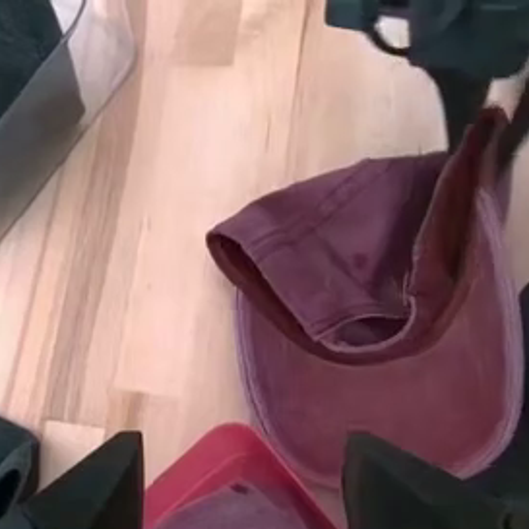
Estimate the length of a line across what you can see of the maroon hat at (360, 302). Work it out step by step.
Actual size ≈ 15.0 cm
Opposite edges: (237, 313), (513, 289)
Size in the image = √((513 − 237)² + (313 − 289)²) = 277 px
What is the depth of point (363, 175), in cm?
37.3
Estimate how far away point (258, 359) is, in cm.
37.1
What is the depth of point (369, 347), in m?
0.359
